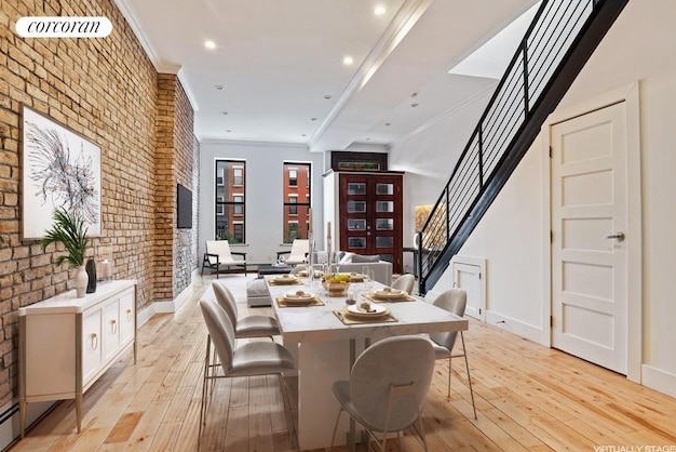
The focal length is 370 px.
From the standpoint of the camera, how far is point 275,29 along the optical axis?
165 inches

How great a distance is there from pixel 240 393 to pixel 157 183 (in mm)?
3491

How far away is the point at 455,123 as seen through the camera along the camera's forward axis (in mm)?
7103

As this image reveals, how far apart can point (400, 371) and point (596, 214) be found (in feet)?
9.10

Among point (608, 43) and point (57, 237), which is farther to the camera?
point (608, 43)

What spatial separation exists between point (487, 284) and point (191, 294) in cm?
494

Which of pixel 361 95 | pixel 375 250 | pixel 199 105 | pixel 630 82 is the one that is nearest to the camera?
pixel 630 82

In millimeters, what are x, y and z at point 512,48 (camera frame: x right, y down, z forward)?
(2426, -2471, 5130)

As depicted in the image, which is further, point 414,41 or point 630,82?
point 414,41

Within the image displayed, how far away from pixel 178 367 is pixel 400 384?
2.52 metres

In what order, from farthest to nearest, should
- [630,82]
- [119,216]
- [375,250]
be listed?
[375,250] → [119,216] → [630,82]

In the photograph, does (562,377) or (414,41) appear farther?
(414,41)

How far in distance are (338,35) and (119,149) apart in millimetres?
2727

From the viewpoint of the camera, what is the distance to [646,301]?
2.82 meters

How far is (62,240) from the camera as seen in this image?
8.16 ft

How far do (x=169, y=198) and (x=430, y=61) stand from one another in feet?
12.8

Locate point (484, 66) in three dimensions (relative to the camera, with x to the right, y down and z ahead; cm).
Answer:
(217, -236, 547)

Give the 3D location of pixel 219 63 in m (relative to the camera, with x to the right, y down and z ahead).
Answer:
(-1.62, -2.23, 5.08)

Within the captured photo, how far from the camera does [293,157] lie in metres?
10.2

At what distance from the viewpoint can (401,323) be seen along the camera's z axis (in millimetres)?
1896

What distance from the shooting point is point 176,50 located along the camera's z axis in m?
4.71

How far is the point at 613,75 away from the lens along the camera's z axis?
305 centimetres

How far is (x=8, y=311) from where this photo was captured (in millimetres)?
2139
